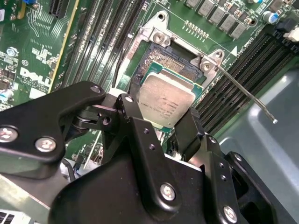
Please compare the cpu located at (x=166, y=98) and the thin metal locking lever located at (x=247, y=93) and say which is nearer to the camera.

the thin metal locking lever

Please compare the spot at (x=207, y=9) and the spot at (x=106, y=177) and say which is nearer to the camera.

the spot at (x=106, y=177)

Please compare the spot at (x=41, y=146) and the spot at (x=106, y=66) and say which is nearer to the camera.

the spot at (x=41, y=146)

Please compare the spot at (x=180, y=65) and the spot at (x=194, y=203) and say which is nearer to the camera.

the spot at (x=194, y=203)

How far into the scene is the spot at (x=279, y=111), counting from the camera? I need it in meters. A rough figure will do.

0.16 m

